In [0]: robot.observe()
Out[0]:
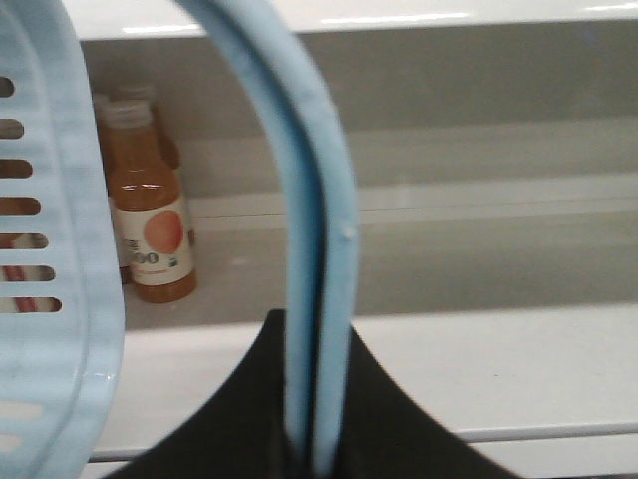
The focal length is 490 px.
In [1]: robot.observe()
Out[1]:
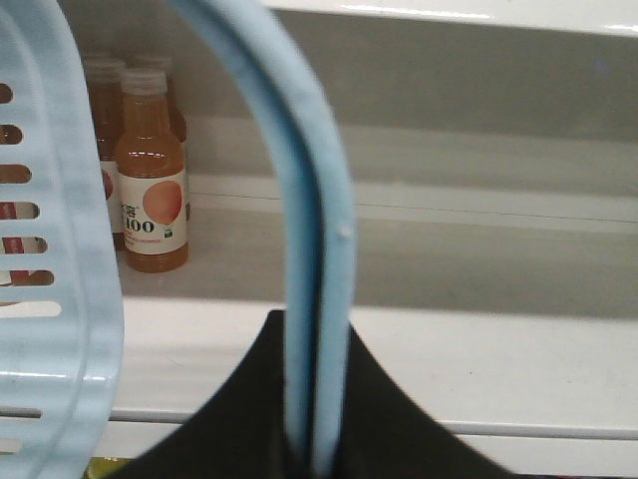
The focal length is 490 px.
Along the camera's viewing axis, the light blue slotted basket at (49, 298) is 23 cm out.
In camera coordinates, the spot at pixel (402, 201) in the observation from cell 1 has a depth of 66 cm.
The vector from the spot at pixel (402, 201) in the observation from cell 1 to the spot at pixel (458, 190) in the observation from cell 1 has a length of 7 cm.
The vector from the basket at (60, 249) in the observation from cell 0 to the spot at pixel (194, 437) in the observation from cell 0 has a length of 20 cm.
